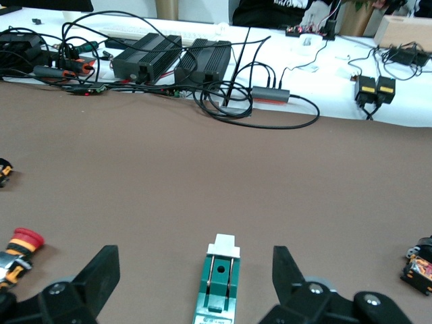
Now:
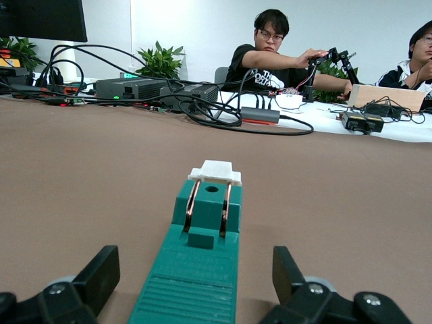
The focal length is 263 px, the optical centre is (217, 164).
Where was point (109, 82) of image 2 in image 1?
[124, 61]
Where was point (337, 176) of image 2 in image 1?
[323, 196]
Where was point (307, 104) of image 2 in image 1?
[327, 45]
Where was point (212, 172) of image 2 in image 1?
[221, 249]
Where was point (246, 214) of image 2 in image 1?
[246, 252]
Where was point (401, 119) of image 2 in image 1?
[425, 69]
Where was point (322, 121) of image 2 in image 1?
[335, 87]
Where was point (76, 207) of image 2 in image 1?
[135, 251]
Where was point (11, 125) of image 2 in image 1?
[57, 140]
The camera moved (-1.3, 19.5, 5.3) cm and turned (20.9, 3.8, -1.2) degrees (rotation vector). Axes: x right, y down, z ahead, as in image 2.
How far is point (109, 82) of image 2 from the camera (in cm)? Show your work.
Same point in image 1: (124, 61)
Lens distortion: small
Corrected for the turn = (124, 61) rotated by (-20.9, -3.8, 1.2) degrees = (112, 159)
Shift in y = 159 - 82 = 77 px
Pixels from centre = 159 - 164 = -5 px
Depth = (focal length * move down - pixels from centre * move ahead) / shift = (263 * 19.5 - (-5) * 5.3) / 77 = (5128.5 - (-26.5)) / 77 = 5155 / 77 = 66.9 cm
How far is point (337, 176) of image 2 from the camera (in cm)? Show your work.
Same point in image 1: (323, 196)
Lens distortion: small
Corrected for the turn = (323, 196) rotated by (-20.9, -3.8, 1.2) degrees = (313, 303)
Shift in y = 303 - 176 = 127 px
Pixels from centre = 303 - 164 = 139 px
Depth = (focal length * move down - pixels from centre * move ahead) / shift = (263 * 19.5 - 139 * 5.3) / 127 = (5128.5 - 736.7) / 127 = 4391.8 / 127 = 34.6 cm
